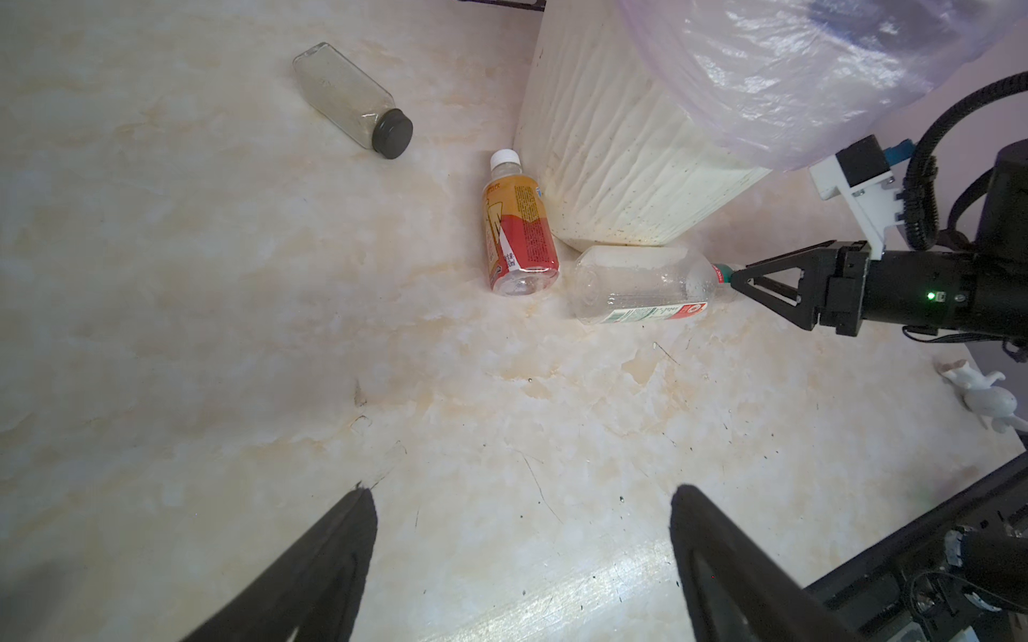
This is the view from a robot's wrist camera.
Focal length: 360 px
(1) Confirm or deny: the bottle seen at (344, 94) is wider than 12 centimetres. Yes or no?
Solution: no
(2) From where this photo was taken, how far away is the bottle seen at (344, 94)? Write numbers in words.
Solution: thirty-three centimetres
